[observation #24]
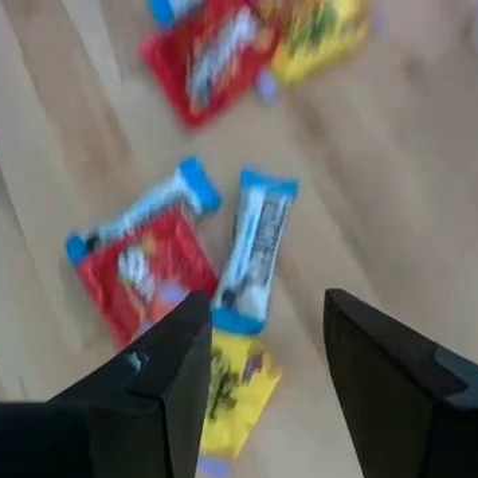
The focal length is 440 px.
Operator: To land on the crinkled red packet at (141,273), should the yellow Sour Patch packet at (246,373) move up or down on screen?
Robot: up
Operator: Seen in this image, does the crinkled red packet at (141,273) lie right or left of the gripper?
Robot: left
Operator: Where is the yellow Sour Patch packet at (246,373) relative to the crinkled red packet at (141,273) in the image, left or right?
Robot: right
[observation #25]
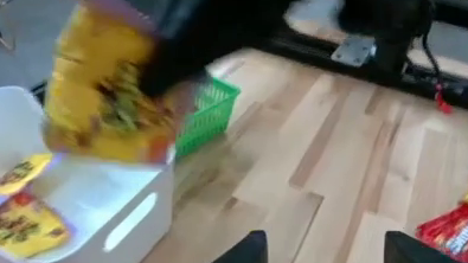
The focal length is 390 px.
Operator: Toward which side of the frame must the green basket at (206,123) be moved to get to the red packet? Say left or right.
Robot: right
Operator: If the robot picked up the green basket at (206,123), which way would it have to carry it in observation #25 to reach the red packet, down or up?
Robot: down
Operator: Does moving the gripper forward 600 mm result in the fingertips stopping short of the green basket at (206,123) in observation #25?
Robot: no
